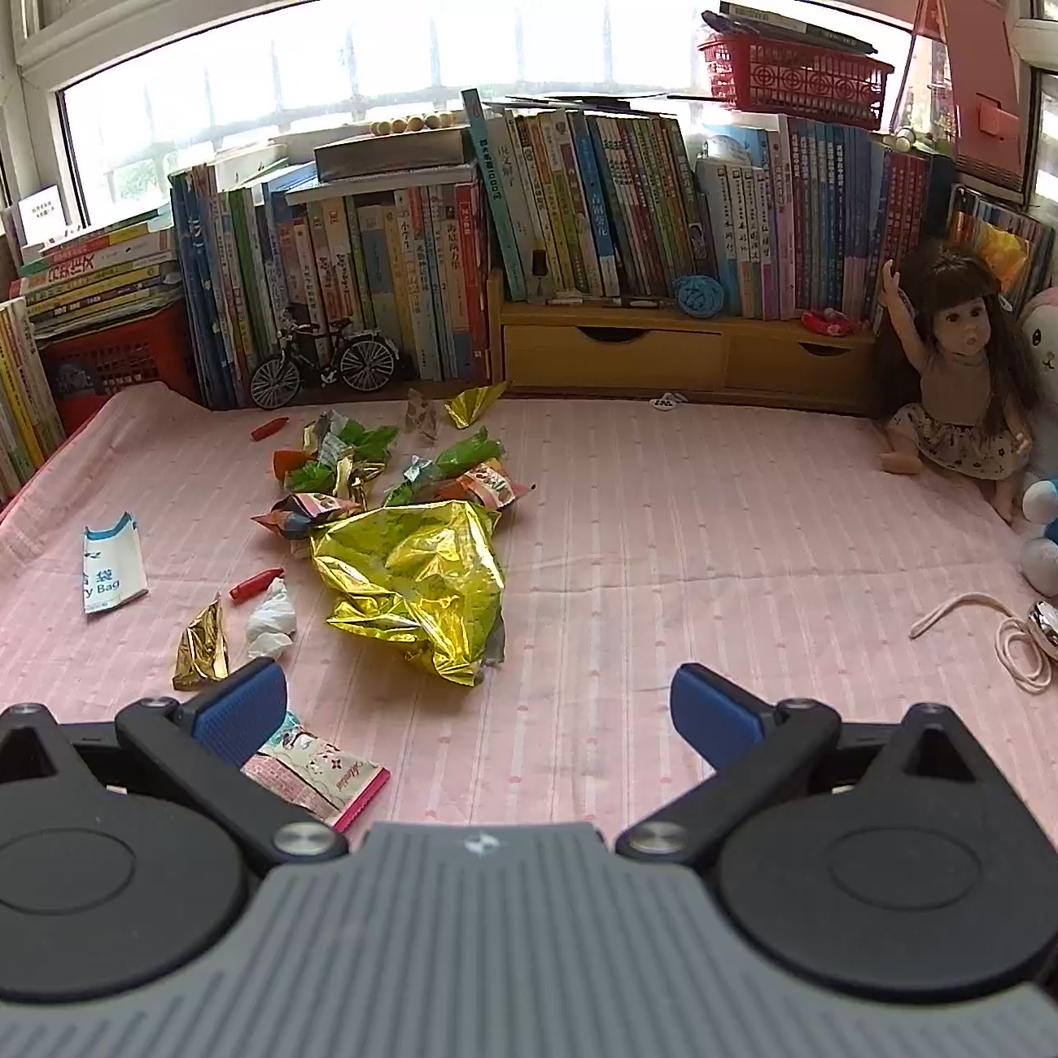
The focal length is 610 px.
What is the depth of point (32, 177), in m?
0.678
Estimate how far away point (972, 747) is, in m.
0.062
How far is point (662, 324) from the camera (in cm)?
59.9
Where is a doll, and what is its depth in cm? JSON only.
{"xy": [959, 382], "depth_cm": 46.7}
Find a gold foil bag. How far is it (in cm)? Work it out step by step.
Position in the image: (422, 583)
Edges: (327, 620), (503, 578)
Span in the image = sqrt((503 - 327)^2 + (620 - 578)^2) = 181 px
True span: about 11.5 cm
Distance = focal length * true span / span in the image = 610 * 11.5 / 181 = 38.8 cm
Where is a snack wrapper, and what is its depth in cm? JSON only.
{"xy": [316, 772], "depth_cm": 31.0}
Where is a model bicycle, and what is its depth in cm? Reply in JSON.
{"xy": [323, 362], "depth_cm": 68.6}
